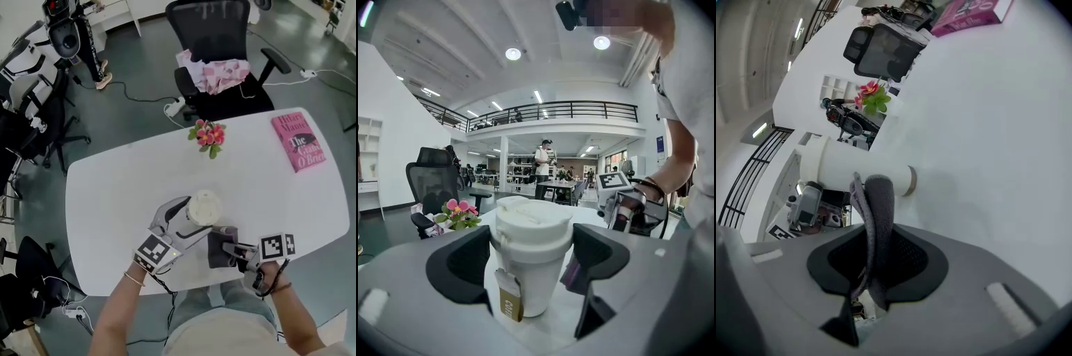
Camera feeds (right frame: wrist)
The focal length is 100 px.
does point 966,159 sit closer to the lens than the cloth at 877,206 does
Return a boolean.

false

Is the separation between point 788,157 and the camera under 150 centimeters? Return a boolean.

false

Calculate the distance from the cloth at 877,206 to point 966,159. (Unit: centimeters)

Somewhere around 12.5 centimeters.

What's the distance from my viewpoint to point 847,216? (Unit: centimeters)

It's about 225.8 centimeters away.

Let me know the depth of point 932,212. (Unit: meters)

The depth is 0.156 meters.

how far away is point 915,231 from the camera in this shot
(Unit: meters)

0.081 meters from the camera.

